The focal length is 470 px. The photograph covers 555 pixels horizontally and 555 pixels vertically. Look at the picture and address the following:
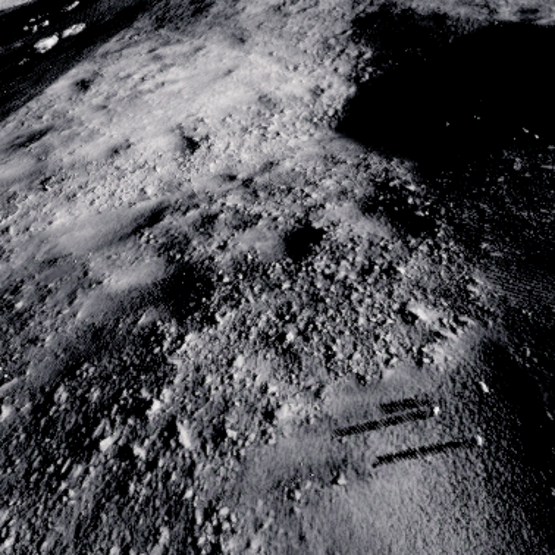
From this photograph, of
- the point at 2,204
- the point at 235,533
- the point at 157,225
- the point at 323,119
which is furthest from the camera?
the point at 323,119

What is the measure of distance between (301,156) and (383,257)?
3.29 m

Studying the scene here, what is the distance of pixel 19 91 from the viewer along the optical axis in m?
10.7

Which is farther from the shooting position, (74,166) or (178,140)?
(178,140)

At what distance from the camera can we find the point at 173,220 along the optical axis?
5.06 meters

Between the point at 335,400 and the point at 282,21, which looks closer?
the point at 335,400

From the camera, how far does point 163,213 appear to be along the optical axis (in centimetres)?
529

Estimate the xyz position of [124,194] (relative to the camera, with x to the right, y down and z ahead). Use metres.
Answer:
(-1.95, -1.08, 5.94)

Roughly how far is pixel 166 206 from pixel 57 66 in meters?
9.08

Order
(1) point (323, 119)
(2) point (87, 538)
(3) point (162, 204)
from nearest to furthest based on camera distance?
(2) point (87, 538) → (3) point (162, 204) → (1) point (323, 119)

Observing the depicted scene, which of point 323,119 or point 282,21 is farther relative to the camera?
point 282,21

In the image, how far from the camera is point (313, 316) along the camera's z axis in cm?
322

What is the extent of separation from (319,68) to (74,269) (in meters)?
7.59

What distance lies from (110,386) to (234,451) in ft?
3.37

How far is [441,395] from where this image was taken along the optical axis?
8.11 feet

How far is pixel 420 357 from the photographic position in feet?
8.97

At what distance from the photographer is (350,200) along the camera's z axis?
4924mm

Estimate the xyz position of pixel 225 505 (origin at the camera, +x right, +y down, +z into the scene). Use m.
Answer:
(-0.23, 0.99, 2.19)

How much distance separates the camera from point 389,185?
16.9ft

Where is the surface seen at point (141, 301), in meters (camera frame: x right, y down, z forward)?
(-1.04, 0.17, 3.68)

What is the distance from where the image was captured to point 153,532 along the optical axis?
219 cm

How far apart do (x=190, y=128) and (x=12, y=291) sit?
163 inches

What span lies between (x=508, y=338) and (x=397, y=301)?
0.73 metres
